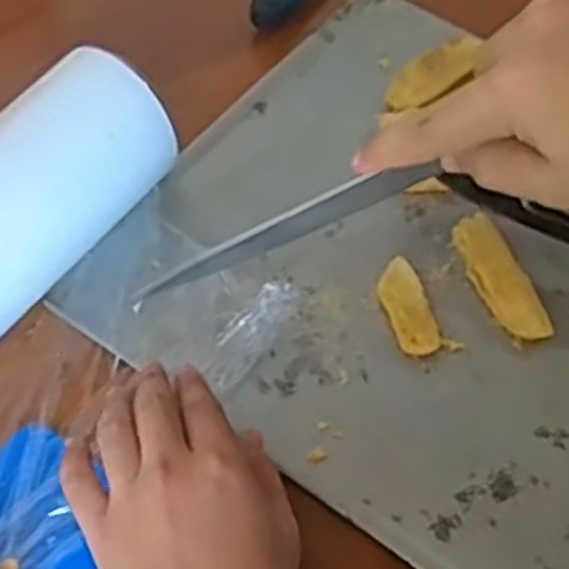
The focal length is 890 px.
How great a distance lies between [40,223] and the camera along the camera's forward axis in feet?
1.539

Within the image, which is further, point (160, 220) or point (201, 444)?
point (160, 220)

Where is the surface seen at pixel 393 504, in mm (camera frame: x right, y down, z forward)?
(55, 111, 439)

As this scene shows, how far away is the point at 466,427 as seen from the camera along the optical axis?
1.535 feet

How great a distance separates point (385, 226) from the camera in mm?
550

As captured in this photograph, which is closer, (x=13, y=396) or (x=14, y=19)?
(x=13, y=396)

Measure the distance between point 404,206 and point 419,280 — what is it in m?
0.061

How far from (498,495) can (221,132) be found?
0.293 meters

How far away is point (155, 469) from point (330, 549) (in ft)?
0.354

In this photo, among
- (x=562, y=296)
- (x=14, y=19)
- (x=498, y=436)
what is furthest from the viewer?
(x=14, y=19)

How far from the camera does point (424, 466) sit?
0.454m

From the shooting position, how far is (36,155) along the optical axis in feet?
1.531

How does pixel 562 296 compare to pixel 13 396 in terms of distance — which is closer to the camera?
pixel 13 396

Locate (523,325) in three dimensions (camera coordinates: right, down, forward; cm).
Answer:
(13.2, 2.4, 49.9)

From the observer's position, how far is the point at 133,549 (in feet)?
1.186

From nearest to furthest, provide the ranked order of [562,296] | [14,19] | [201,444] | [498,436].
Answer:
1. [201,444]
2. [498,436]
3. [562,296]
4. [14,19]

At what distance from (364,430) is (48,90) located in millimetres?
237

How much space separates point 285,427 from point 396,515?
74mm

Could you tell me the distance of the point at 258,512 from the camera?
0.372 meters

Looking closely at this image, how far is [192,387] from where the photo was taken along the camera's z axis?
1.413 feet

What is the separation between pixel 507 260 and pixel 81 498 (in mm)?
281

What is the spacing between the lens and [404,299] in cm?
50.8

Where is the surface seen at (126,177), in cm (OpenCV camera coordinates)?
(-8.6, -5.6, 49.9)
